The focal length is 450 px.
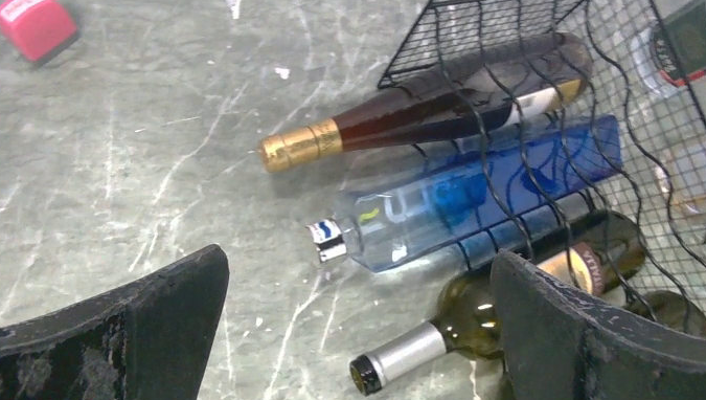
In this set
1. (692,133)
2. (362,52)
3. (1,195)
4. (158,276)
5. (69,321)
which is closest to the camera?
(69,321)

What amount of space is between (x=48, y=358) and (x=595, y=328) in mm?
90

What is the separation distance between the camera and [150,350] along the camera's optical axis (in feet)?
0.327

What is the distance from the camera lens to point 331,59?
43.6 centimetres

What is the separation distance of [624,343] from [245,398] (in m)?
0.338

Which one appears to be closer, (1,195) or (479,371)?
(1,195)

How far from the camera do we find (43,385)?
6.9 centimetres

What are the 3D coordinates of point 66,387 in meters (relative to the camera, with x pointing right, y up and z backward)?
(-0.046, -0.030, -0.074)

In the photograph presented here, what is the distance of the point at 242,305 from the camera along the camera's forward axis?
1.208 ft

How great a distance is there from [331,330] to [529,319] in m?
0.292

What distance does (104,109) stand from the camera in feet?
1.222

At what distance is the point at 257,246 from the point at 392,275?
121 millimetres

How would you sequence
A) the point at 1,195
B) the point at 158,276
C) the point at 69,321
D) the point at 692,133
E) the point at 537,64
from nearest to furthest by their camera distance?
the point at 69,321 < the point at 158,276 < the point at 1,195 < the point at 537,64 < the point at 692,133

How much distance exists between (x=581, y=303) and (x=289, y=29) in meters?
0.399

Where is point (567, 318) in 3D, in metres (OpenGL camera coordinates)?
(0.042, -0.023, -0.086)

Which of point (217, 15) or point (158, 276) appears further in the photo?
point (217, 15)

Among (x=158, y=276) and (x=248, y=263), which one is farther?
(x=248, y=263)

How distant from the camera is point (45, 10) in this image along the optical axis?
333 millimetres

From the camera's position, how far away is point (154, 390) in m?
0.102

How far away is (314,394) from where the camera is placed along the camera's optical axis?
1.206ft

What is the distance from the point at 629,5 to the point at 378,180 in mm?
430

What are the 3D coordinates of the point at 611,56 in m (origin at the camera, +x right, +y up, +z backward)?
(0.320, 0.178, -0.539)

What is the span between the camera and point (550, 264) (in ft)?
1.176
